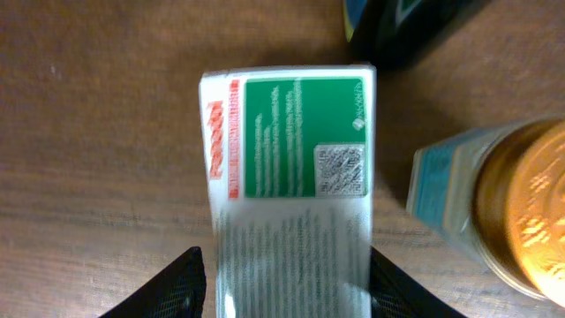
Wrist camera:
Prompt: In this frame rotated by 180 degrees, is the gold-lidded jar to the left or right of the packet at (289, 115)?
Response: left

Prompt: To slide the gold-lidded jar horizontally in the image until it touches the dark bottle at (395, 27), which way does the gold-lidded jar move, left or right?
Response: left

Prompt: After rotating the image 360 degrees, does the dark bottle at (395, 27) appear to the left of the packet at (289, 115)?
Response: no

